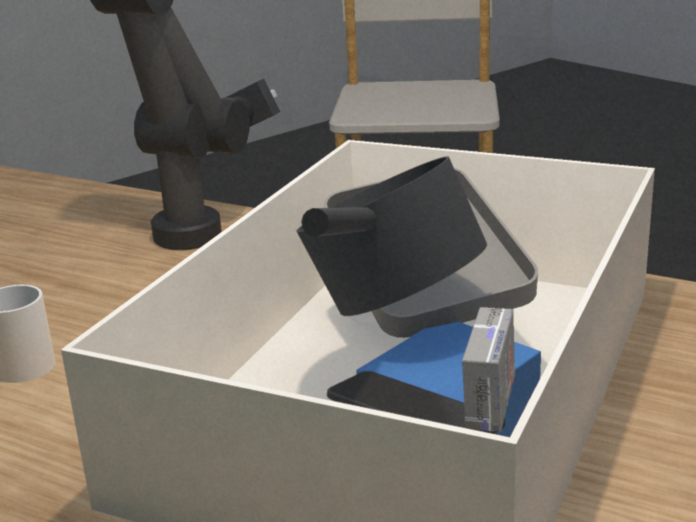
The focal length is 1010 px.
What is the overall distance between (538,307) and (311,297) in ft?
0.942

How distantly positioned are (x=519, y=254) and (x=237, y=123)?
54.7 cm

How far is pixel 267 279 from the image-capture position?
1.187 meters

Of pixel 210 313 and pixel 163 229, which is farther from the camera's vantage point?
pixel 163 229

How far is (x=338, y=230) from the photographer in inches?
31.86

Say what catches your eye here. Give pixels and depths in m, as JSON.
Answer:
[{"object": "pot", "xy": [393, 237], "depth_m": 0.936}, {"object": "box", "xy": [489, 369], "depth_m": 0.805}]

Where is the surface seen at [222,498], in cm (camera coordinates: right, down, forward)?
(-10.7, 20.1, 85.8)

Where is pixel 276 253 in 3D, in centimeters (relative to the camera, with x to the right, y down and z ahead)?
(-8.5, -0.9, 119.8)

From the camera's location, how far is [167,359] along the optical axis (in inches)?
39.85

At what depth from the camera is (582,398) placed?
944 millimetres

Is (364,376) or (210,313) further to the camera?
(210,313)

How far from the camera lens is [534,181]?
49.85 inches

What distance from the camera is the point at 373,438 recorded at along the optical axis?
2.501 feet

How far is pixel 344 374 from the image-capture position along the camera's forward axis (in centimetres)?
113.0

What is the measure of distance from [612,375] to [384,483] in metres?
0.424

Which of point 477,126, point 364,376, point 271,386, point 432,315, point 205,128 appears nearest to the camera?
point 364,376

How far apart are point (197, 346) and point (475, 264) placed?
0.315 m

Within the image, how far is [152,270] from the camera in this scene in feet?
4.652
